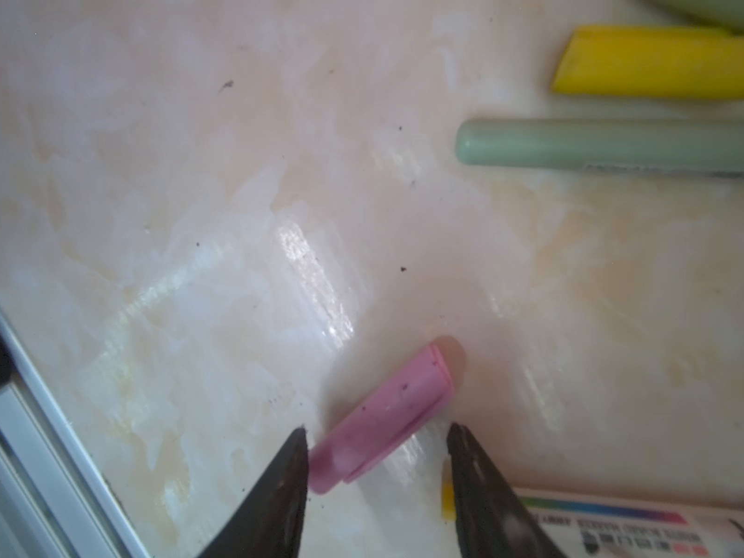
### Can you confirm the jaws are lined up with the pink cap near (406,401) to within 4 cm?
Yes

